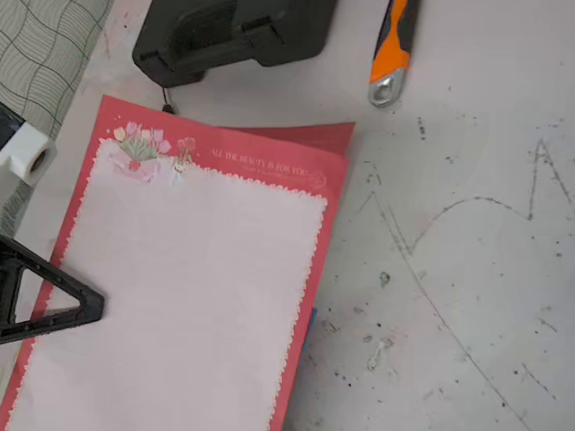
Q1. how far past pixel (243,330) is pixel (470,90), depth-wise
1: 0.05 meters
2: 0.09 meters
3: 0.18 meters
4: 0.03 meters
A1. 2

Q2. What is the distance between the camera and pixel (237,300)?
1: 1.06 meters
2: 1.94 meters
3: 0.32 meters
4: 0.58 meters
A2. 3

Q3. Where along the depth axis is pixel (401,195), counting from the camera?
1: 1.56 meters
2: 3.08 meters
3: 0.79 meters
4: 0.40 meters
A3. 4

